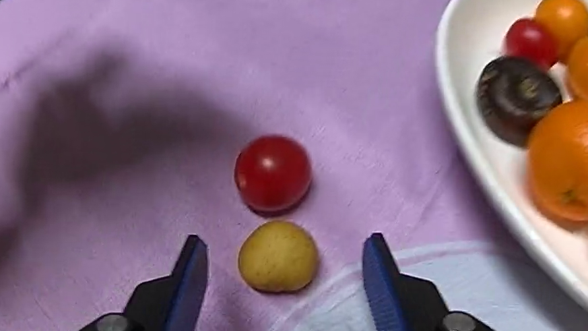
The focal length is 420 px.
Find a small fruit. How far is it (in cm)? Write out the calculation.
Pixel: (277, 258)
Edges: (238, 257), (319, 257)
Apparent span = 319 - 238 = 81 px
Physical span ≈ 2.7 cm
Depth = focal length * physical span / apparent span = 420 * 2.7 / 81 = 14.0 cm
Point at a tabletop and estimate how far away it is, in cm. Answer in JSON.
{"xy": [172, 37], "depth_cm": 24.3}
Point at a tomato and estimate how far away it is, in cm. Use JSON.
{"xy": [273, 173], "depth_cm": 14.9}
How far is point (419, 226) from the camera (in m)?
0.15
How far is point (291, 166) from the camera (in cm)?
15.1
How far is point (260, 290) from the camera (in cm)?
14.1
